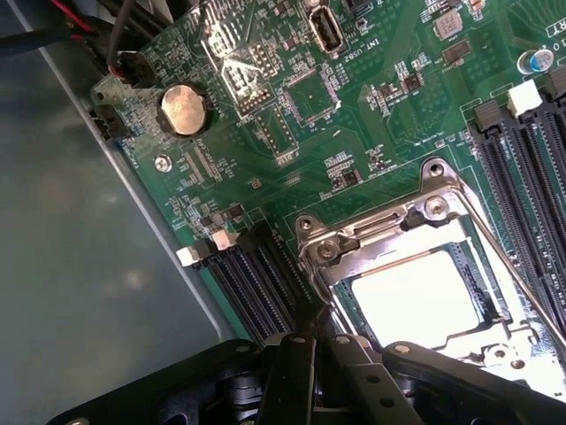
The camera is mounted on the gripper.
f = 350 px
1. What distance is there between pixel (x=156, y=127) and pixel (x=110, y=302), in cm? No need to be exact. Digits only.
8
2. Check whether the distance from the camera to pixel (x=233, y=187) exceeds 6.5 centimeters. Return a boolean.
True
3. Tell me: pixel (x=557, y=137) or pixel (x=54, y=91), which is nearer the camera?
pixel (x=557, y=137)
